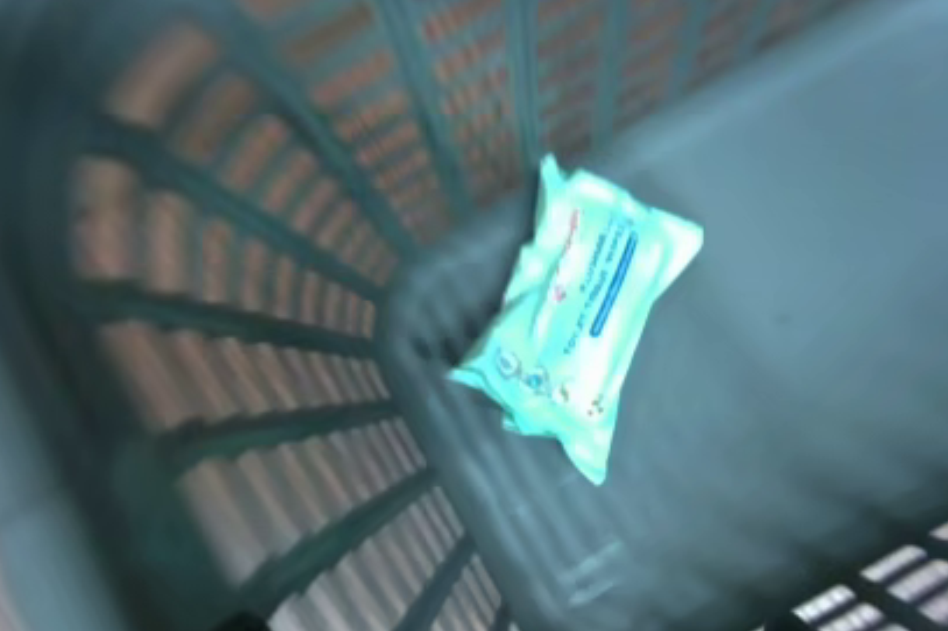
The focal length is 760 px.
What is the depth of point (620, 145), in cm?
35.9
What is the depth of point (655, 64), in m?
0.30
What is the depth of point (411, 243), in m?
0.34
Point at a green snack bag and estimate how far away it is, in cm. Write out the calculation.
Pixel: (611, 247)
Edge pixels: (524, 434), (628, 197)
Apparent span = sqrt((628 - 524)^2 + (434 - 197)^2) = 259 px
Physical span: about 11.5 cm
Depth = focal length * physical span / apparent span = 760 * 11.5 / 259 = 33.7 cm
